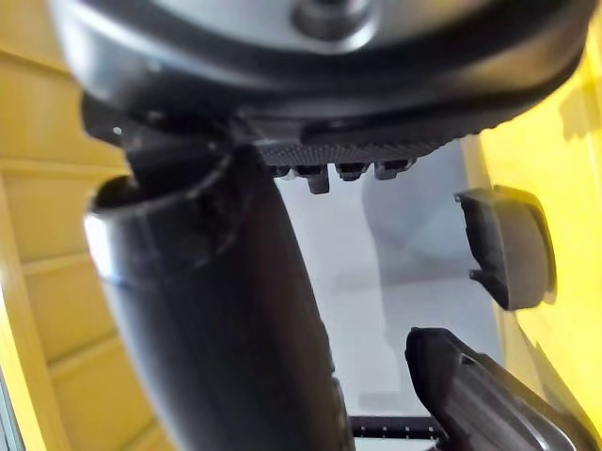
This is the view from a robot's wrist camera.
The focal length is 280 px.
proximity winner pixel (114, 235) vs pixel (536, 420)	pixel (114, 235)
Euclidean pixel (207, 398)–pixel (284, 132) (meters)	0.069
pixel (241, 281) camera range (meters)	0.068
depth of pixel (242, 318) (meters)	0.059
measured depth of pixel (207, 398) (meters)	0.073
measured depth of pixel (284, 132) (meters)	0.066
